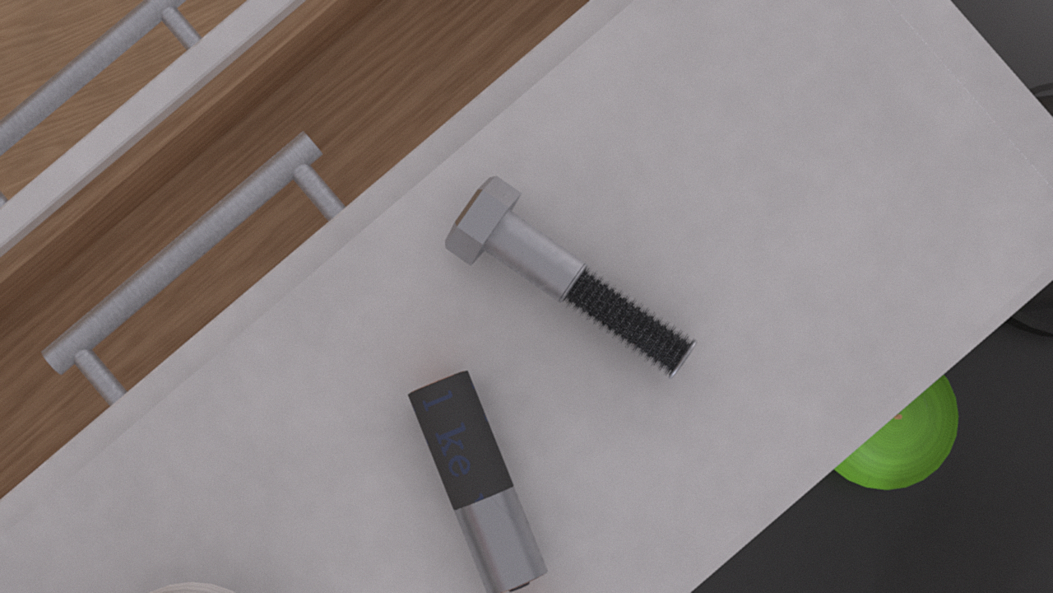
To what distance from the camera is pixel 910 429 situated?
1075 mm

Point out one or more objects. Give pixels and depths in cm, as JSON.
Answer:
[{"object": "bolt", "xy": [558, 273], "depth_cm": 65.9}]

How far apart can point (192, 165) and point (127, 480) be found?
0.718 ft

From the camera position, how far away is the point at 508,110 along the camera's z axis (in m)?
0.683

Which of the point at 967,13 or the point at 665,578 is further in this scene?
the point at 967,13

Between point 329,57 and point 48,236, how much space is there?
14.3cm

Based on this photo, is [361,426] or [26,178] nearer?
[361,426]

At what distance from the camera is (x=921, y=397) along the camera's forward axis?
3.538 ft

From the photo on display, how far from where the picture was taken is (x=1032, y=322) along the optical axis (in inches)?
43.95

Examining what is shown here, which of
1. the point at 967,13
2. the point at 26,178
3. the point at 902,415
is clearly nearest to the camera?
the point at 902,415

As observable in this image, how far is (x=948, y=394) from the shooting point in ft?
3.580

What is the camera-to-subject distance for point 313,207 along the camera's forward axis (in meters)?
0.861

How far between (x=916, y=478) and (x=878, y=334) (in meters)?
0.433

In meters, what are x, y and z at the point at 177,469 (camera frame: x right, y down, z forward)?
(-0.114, 0.057, 0.676)

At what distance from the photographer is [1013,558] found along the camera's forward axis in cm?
114.2

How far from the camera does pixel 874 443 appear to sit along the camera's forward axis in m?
1.077

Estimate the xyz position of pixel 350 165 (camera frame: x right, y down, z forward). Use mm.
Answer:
(-74, -55, 862)

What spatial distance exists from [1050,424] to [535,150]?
55.9 centimetres
